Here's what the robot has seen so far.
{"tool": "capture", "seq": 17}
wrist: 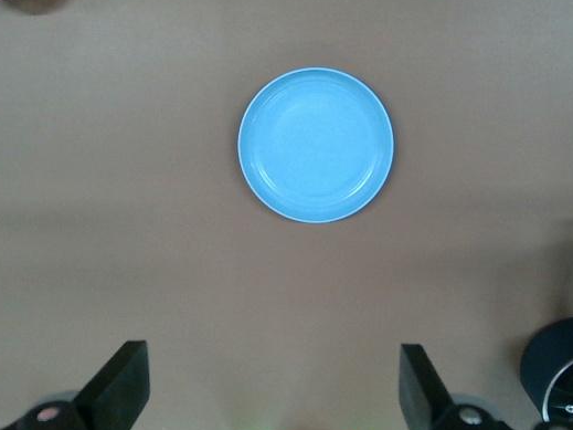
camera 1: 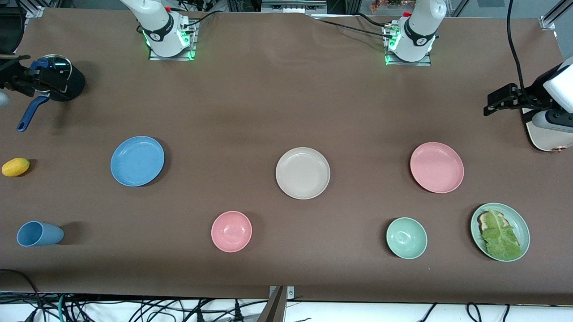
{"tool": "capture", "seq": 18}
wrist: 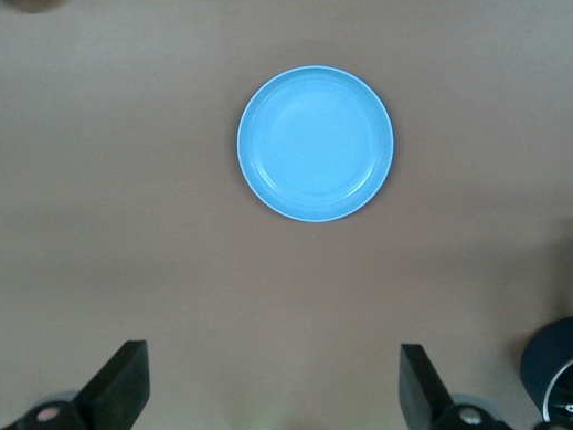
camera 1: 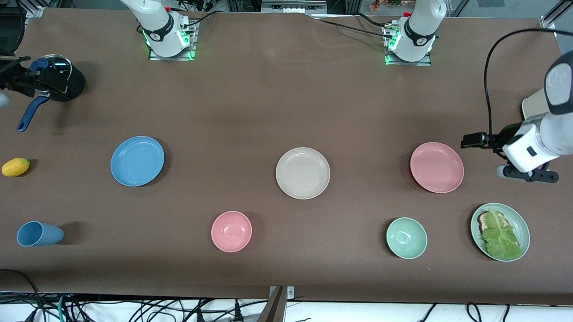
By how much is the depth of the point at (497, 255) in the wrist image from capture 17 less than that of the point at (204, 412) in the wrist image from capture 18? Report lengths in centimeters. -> 10.5 centimetres
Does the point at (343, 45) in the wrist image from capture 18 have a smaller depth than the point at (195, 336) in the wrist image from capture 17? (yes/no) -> yes
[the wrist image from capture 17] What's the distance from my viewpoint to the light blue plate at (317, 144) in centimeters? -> 56.0 centimetres
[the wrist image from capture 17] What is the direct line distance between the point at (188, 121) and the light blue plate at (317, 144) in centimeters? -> 17.5 centimetres
